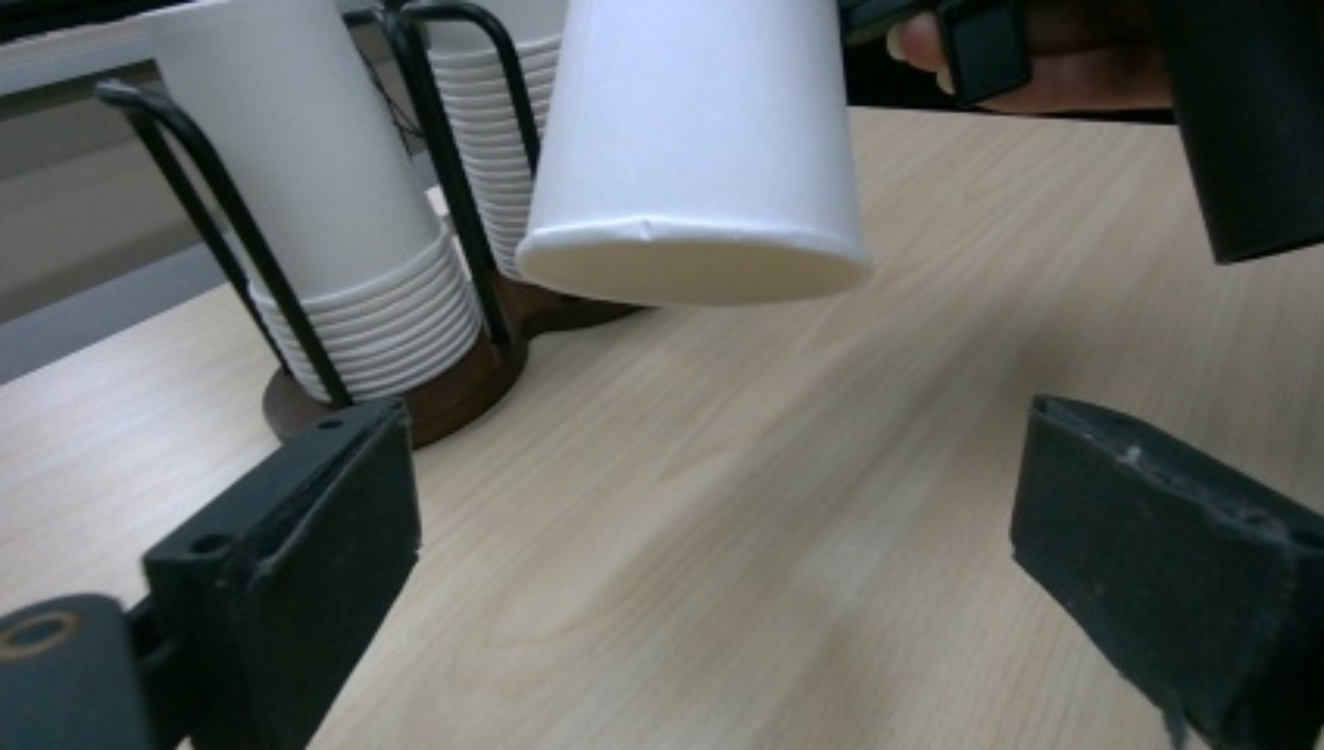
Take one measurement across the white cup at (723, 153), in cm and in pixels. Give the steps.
Physical size ≈ 6.3 cm
Endpoints: (544, 153), (850, 153)
Size in the image = 850 - 544 = 306 px
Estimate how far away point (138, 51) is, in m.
1.21
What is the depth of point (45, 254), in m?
1.22
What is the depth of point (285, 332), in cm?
24.0
